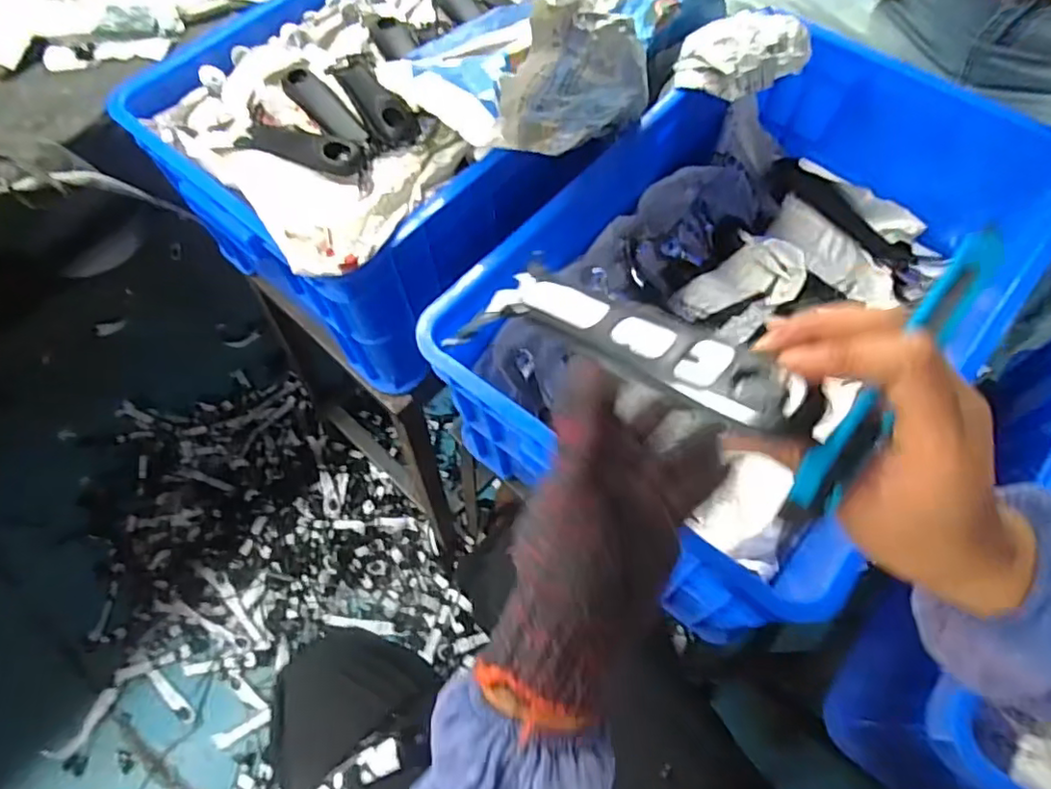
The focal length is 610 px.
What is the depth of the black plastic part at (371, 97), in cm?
62.1
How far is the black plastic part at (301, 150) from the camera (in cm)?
59.3
